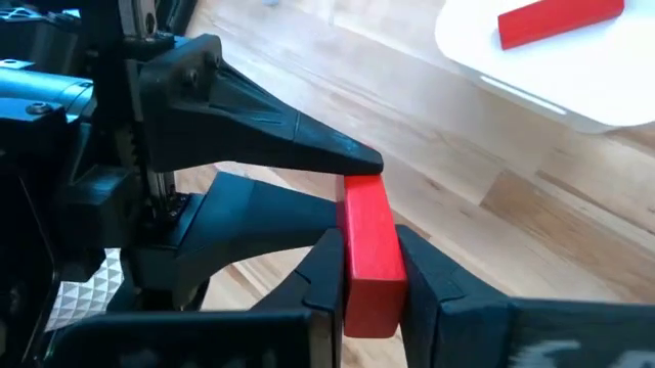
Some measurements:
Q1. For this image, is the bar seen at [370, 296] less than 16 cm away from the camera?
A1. yep

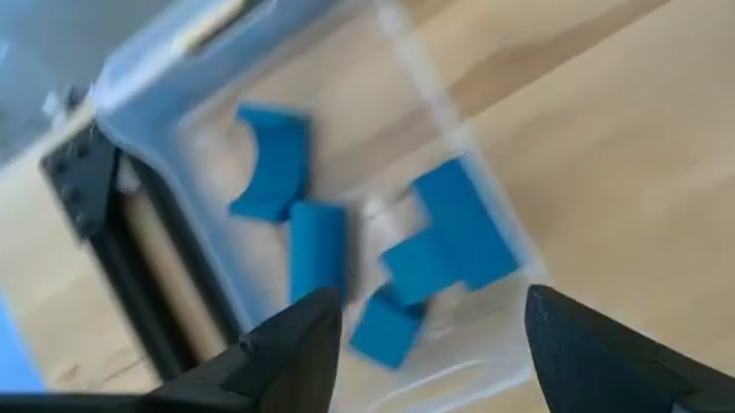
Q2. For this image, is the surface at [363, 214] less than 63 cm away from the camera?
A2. yep

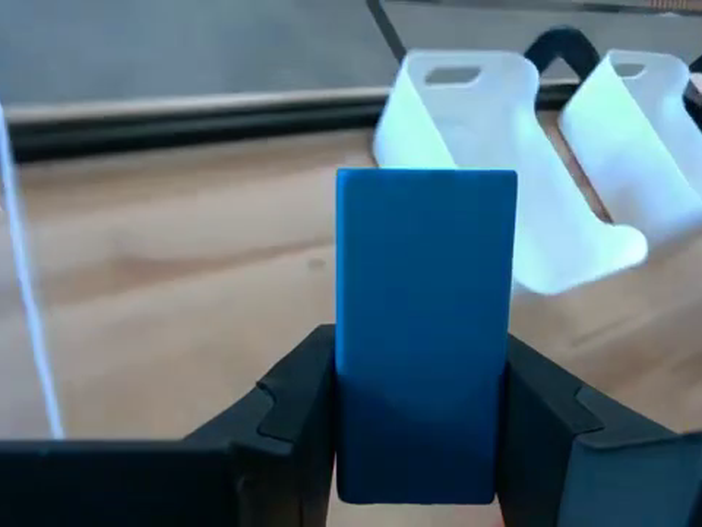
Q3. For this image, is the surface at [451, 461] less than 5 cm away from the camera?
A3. nope

